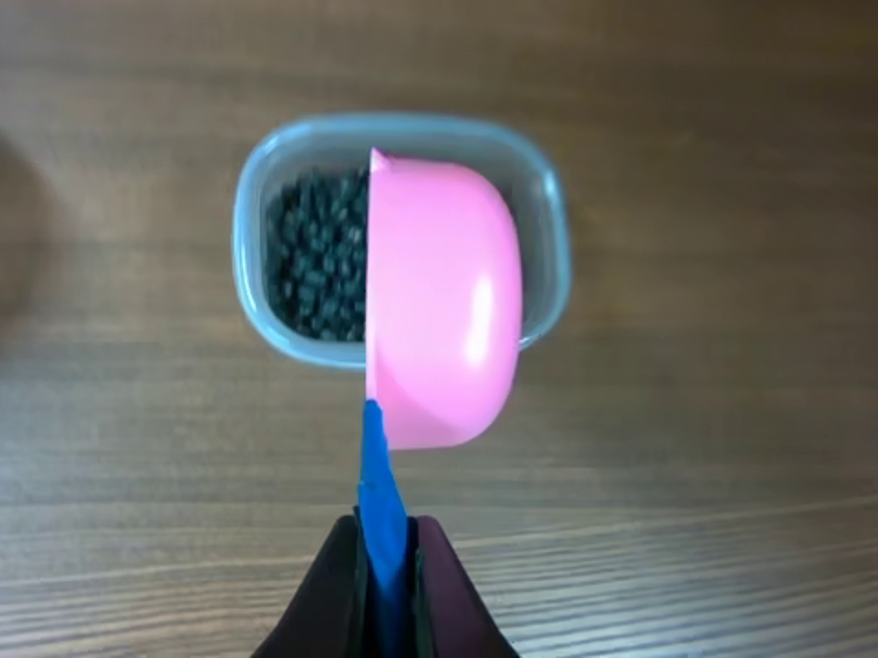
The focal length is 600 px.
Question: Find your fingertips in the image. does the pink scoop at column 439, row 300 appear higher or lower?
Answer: higher

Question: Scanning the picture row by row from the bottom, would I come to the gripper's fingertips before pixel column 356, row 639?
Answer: no

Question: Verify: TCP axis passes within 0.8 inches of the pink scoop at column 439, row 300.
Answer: no

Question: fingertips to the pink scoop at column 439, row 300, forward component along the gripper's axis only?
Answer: 1.3 inches

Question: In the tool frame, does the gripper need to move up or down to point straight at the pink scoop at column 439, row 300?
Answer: up

